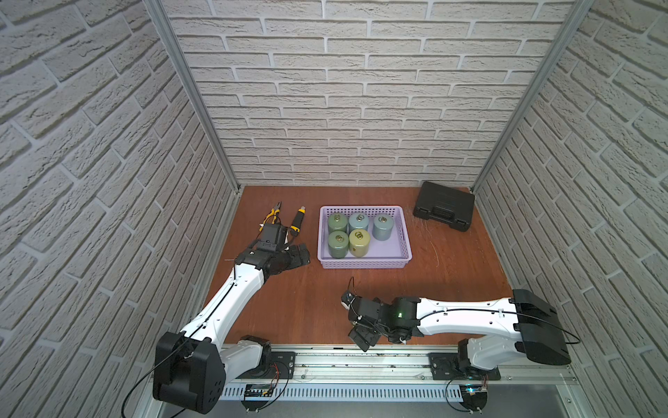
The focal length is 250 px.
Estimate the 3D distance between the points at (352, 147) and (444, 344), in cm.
81.5
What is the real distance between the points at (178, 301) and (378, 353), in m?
0.685
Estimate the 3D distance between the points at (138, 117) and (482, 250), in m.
1.221
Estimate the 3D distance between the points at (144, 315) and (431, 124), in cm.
115.5
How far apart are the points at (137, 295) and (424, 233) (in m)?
0.988
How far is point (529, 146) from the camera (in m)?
0.917
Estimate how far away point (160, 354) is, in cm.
39.8
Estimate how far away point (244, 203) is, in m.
1.168
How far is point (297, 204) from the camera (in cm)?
114.5
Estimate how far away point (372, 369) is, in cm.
76.0
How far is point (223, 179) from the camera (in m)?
1.161
